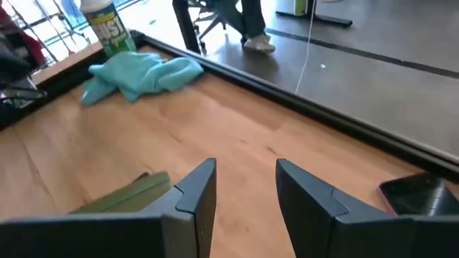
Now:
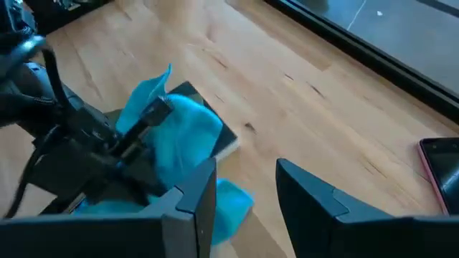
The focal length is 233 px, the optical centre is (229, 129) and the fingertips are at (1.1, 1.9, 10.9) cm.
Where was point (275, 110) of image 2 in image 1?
[235, 178]
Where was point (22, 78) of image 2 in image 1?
out of view
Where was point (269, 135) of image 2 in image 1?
[232, 206]
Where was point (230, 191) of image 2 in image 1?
out of view
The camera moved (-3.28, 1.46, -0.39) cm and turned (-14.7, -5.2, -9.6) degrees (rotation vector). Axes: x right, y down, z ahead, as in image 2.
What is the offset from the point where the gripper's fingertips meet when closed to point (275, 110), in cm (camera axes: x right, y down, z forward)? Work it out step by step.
Match in image 1: (235, 178)
Lens distortion: small
With the camera's turn undone = (235, 178) rotated by (14.7, 5.2, 9.6) degrees = (253, 120)
Disparity in x = 253 − 275 = -22 px
Pixels from centre = 253 − 229 = 24 px
Depth = (focal length × move right − pixels from centre × move ahead) ÷ disparity = (233 × (-3.28) − 24 × (-0.39)) ÷ (-22) = (-764.24 − (-9.36)) ÷ (-22) = -754.88 ÷ (-22) = 34.3 cm
Right of the camera = (x − centre x) × depth ÷ focal length = (275 − 229) × 34.3 ÷ 233 = 6.8 cm
Down from the camera = (y − centre y) × depth ÷ focal length = (110 − 129) × 34.3 ÷ 233 = -2.8 cm
Offset = (right, down, depth) − fingertips = (6.8, -2.8, 34.3) − (1.1, 1.9, 10.9) = (5.7, -4.7, 23.4) cm
Between the fingers? no
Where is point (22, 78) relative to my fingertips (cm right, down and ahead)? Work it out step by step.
Match in image 1: out of view, so can't triangulate
Depth ≈ 17.8 cm
Right of the camera ≈ -16.0 cm
Down from the camera ≈ -3.9 cm
Offset = (right, down, depth) − fingertips = (-16.0, -3.9, 17.8) − (1.1, 1.9, 10.9) = (-17.1, -5.8, 6.9) cm
Between the fingers? no
